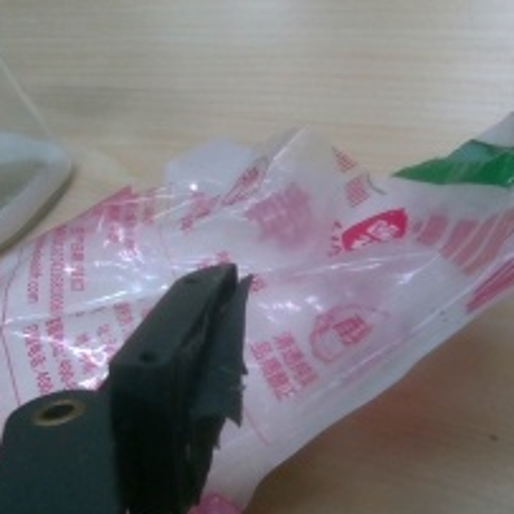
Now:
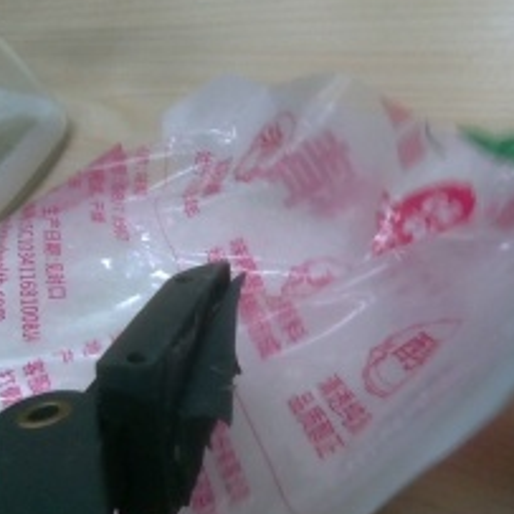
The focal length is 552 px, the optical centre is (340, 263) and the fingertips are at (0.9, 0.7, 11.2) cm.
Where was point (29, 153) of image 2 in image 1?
[37, 190]
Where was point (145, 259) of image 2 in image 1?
[149, 266]
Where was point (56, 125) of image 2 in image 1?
[62, 168]
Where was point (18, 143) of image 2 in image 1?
[29, 181]
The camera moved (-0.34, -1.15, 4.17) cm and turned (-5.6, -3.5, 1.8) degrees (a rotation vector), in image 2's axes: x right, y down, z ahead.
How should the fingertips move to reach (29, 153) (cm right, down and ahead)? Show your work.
Same point in image 1: (37, 190)
Lens distortion: small
With the camera's turn undone = (37, 190) rotated by (5.6, 3.5, -1.8) degrees = (72, 146)
Disparity in x = 72 − 29 = 43 px
Pixels from centre = 72 − 340 = -268 px
Depth = (focal length × move right − pixels from centre × move ahead) / disparity = (552 × (-0.34) − (-268) × 4.17) / 43 = (-187.68 − (-1117.56)) / 43 = 929.88 / 43 = 21.6 cm
Right of the camera ≈ -12.3 cm
Down from the camera ≈ -4.4 cm
Offset = (right, down, depth) − fingertips = (-12.3, -4.4, 21.6) − (0.9, 0.7, 11.2) = (-13.2, -5.1, 10.4) cm
Would closing now pinch that exact spot? no
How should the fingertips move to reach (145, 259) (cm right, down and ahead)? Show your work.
Same point in image 1: (149, 266)
Lens distortion: small
With the camera's turn undone = (149, 266) rotated by (5.6, 3.5, -1.8) degrees = (185, 218)
Disparity in y = 218 − 259 = -41 px
Pixels from centre = 218 − 263 = -45 px
Depth = (focal length × move down − pixels from centre × move ahead) / disparity = (552 × (-1.15) − (-45) × 4.17) / (-41) = (-634.8 − (-187.65)) / (-41) = -447.15 / (-41) = 10.9 cm
Right of the camera = (x − centre x) × depth / focal length = (145 − 340) × 10.9 / 552 = -3.9 cm
Down from the camera = (y − centre y) × depth / focal length = (259 − 263) × 10.9 / 552 = -0.1 cm
Offset = (right, down, depth) − fingertips = (-3.9, -0.1, 10.9) − (0.9, 0.7, 11.2) = (-4.8, -0.8, -0.3) cm
Would closing now pinch that exact spot? maybe
